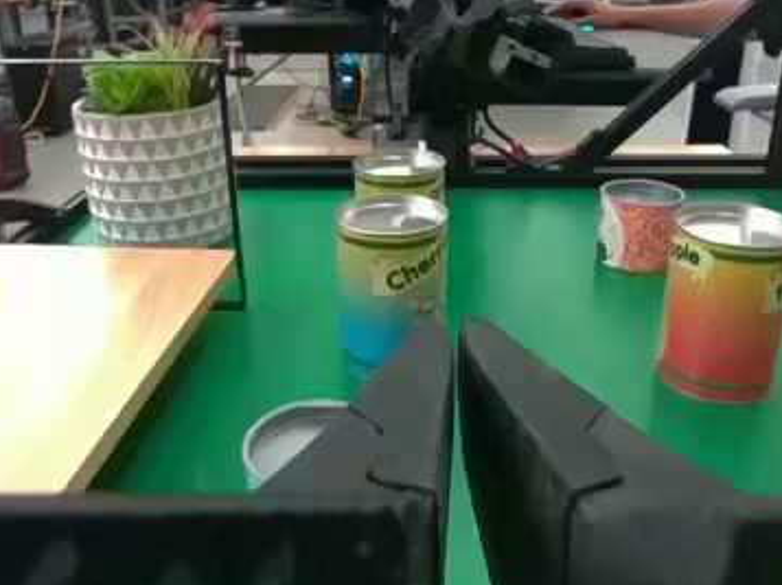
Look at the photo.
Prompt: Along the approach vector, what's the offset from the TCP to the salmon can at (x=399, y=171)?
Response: approx. 16.2 in

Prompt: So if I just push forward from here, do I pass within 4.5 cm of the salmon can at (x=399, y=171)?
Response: nope

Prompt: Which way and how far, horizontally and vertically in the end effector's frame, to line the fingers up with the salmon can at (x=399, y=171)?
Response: left by 0.2 in / down by 3.5 in

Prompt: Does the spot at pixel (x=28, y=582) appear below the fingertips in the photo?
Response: yep

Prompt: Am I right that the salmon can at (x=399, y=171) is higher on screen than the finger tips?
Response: yep

